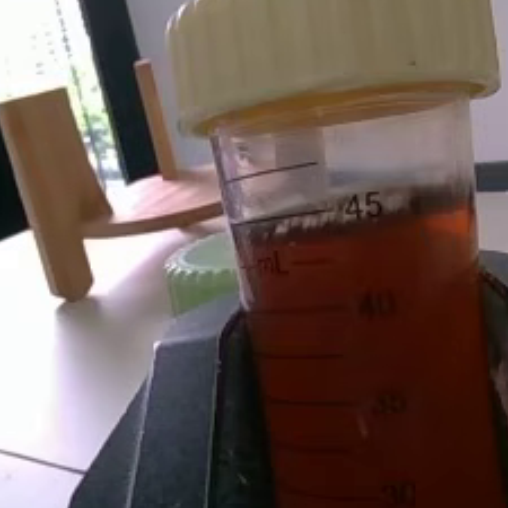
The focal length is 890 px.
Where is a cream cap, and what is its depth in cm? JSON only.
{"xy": [369, 21], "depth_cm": 7.6}
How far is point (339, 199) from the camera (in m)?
0.083
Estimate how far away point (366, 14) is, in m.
0.076
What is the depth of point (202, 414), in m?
0.076
